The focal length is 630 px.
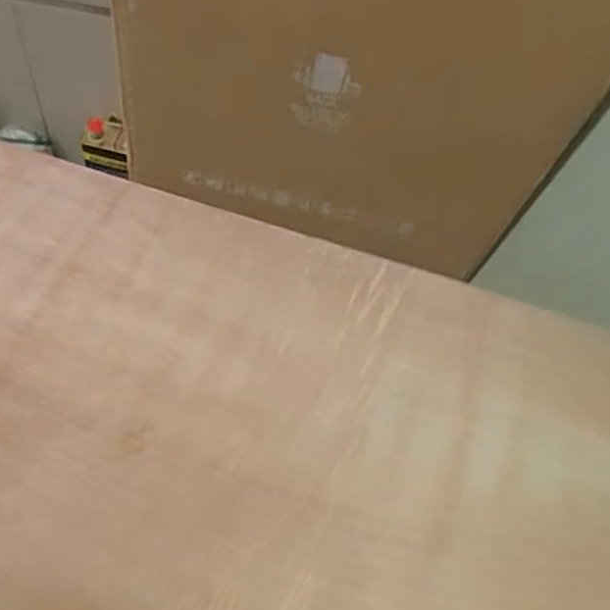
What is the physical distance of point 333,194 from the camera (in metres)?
1.341

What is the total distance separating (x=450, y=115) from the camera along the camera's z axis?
3.939 feet

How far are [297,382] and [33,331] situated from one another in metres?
0.316

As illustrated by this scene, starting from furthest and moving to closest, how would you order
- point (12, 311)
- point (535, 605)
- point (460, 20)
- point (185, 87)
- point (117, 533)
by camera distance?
point (185, 87), point (460, 20), point (12, 311), point (535, 605), point (117, 533)

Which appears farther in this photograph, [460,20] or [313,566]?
[460,20]

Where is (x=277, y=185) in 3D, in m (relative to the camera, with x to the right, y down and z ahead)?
(-0.073, -0.233, 1.343)

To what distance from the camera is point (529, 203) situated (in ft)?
4.098

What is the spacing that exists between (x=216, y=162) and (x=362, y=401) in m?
0.739

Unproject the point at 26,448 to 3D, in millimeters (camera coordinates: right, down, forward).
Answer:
(-290, 150, 601)

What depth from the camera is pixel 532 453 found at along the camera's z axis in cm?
74.6

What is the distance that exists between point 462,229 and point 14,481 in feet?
3.209

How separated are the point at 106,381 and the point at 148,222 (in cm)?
26.4

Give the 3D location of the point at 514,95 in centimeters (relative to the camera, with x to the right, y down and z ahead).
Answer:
(30.0, -31.4, 115.3)

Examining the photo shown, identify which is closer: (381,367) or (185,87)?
(381,367)

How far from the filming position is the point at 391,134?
1.250 meters

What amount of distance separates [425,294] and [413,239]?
48.9cm

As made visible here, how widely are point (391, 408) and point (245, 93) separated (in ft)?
2.338

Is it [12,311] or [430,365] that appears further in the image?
[430,365]

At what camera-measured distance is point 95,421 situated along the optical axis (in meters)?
0.643

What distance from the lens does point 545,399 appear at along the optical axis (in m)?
0.796

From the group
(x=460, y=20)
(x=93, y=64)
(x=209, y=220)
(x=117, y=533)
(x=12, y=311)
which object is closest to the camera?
(x=117, y=533)

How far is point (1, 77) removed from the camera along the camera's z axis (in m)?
1.531

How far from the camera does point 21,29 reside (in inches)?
56.86
